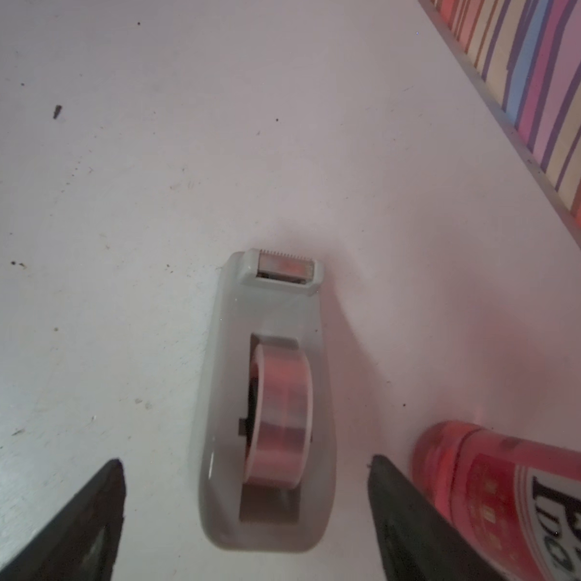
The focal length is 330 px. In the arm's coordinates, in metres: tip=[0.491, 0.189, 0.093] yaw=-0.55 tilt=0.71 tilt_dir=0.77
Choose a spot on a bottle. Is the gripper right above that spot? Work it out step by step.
Bottle: pixel (558, 513)
Where the gripper would land: (224, 429)
Error right in the image ≈ 0.103 m
Error up in the image ≈ -0.015 m
Image right, in the arm's axes = (cos(yaw), sin(yaw)) = (cos(-0.55), sin(-0.55)) = (0.853, -0.523)
Image up, in the arm's axes = (-sin(yaw), cos(yaw)) = (0.523, 0.853)
Move = error right * image right + error up * image up = 0.103 * (0.853, -0.523) + (-0.015) * (0.523, 0.853) = (0.080, -0.067) m
Goal = tip + move = (0.491, 0.189) + (0.080, -0.067) = (0.571, 0.122) m
Distance to move = sqrt(0.080^2 + (-0.067)^2) = 0.104 m
Lined up (within 0.02 m)? 0.104 >= 0.02, so no
